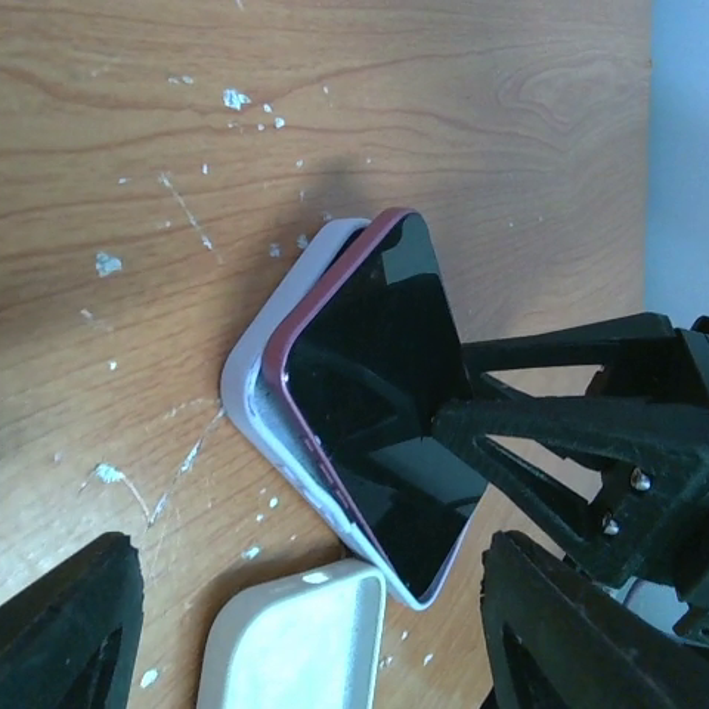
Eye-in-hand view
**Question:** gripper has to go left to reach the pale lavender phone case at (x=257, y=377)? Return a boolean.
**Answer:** True

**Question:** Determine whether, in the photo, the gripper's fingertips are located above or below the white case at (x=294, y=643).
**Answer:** Above

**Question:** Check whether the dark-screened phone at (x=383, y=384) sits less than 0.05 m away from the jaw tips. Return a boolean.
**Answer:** False

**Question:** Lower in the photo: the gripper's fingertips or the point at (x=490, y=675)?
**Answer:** The point at (x=490, y=675)

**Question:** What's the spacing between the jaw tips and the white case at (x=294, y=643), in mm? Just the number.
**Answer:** 101

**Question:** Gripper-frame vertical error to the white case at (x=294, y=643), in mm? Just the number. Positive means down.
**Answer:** 85

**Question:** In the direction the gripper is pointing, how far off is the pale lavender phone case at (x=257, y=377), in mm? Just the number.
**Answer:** 59

